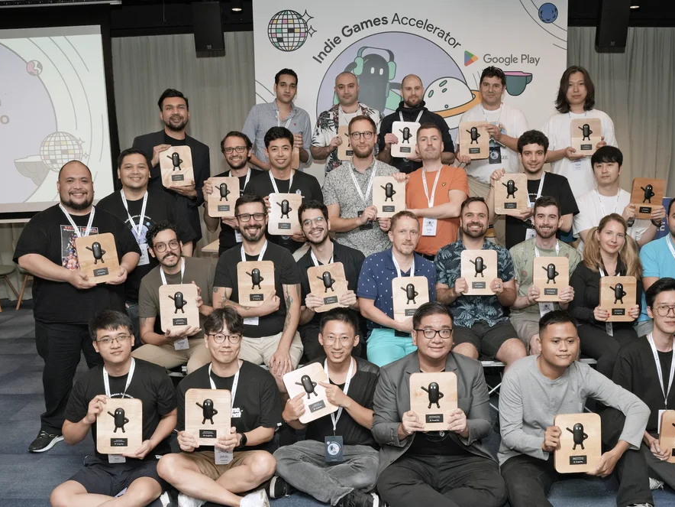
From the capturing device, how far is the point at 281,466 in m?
3.51

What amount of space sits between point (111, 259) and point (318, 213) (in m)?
1.24

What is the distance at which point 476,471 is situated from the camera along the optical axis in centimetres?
329

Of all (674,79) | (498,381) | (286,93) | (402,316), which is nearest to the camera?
(402,316)

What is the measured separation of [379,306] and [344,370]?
28.9 inches

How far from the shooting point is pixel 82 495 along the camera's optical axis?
3273 millimetres

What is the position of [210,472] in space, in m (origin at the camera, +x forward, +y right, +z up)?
(3.46, -0.61, -1.05)

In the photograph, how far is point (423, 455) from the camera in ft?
11.3

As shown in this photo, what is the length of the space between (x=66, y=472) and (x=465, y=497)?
2.15 meters

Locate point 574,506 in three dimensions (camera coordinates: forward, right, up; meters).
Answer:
(3.35, 1.12, -1.19)

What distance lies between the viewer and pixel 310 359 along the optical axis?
431cm

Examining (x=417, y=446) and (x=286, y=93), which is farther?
(x=286, y=93)

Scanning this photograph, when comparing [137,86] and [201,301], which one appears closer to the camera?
[201,301]

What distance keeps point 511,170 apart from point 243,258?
7.99 ft

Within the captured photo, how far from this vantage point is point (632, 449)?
3.33 meters

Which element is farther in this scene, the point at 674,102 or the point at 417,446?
the point at 674,102

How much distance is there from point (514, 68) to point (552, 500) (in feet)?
13.9

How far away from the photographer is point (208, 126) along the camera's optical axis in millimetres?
7512

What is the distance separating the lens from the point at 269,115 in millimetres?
5935

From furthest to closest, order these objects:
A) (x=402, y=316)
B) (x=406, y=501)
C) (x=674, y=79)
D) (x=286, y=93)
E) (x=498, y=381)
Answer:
(x=674, y=79), (x=286, y=93), (x=498, y=381), (x=402, y=316), (x=406, y=501)

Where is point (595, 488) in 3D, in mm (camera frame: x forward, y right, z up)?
(3510, 1277, -1158)

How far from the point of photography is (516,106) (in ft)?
21.4

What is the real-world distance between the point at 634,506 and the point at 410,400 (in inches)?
44.8
